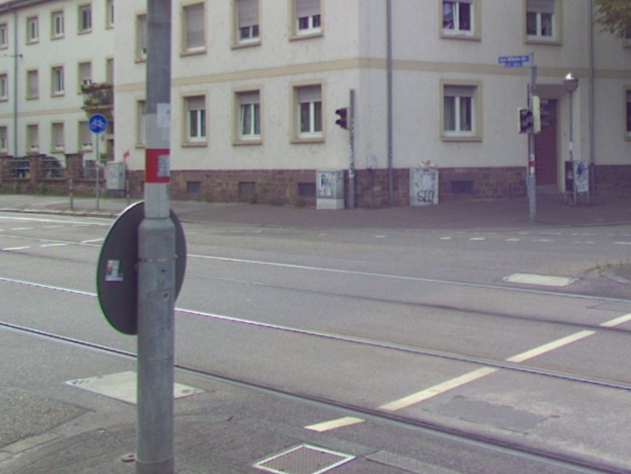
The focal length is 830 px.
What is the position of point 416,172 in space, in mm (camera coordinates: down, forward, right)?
(-1774, 23202, 2873)

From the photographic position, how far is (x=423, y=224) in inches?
790

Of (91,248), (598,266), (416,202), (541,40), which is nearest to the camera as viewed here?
(598,266)

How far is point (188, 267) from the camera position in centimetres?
1199

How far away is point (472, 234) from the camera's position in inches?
650

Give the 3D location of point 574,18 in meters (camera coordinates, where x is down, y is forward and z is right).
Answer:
(-6.73, 25.23, 8.27)

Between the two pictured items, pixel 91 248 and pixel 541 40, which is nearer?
pixel 91 248

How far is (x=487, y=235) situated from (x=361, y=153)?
23.6ft

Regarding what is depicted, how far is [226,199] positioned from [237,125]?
7.61 ft

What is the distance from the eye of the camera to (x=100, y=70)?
42.7 metres

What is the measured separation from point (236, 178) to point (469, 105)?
25.2ft

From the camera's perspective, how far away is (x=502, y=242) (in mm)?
14464

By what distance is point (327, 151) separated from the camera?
23.7m

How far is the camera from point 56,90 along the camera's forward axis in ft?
153

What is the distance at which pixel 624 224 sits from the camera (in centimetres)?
1944

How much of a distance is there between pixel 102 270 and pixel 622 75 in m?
19.8

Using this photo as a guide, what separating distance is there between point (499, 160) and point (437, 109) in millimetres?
2634

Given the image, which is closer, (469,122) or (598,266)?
(598,266)

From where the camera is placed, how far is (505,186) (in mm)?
24864

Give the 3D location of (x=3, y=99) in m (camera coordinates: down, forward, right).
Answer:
(-8.00, 50.55, -18.22)

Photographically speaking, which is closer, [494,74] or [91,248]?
[91,248]

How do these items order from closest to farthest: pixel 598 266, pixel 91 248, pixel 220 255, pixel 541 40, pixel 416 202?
pixel 598 266 → pixel 220 255 → pixel 91 248 → pixel 416 202 → pixel 541 40

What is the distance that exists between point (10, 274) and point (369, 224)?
10214mm
